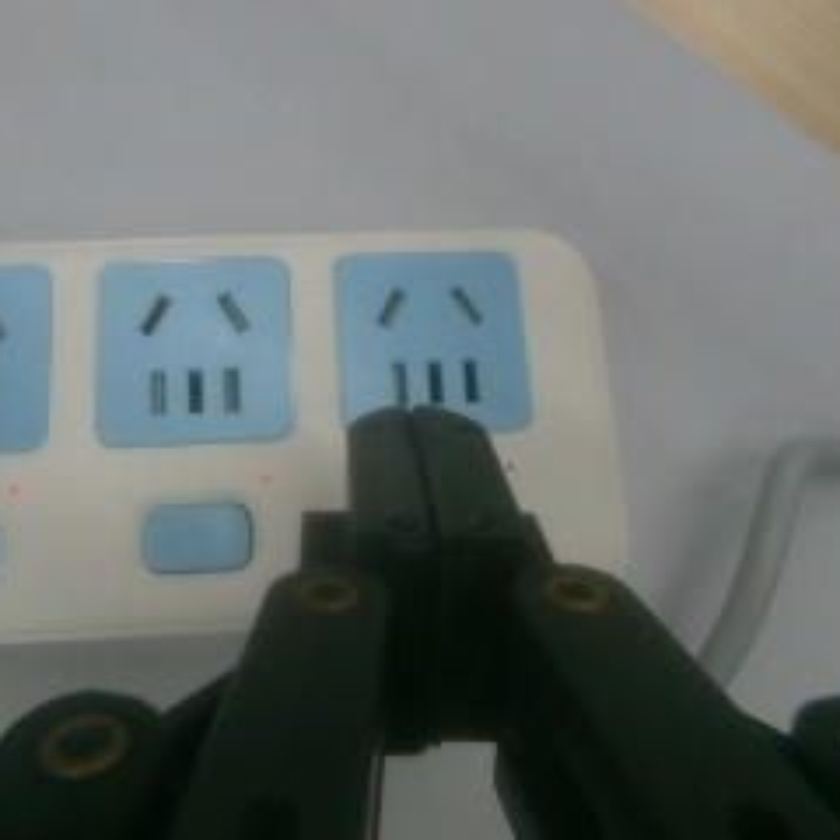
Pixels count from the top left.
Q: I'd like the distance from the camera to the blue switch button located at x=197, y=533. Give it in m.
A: around 0.128 m
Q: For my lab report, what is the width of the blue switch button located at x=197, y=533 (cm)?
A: around 1.1 cm
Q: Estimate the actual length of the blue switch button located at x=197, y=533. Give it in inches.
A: around 0.7 in
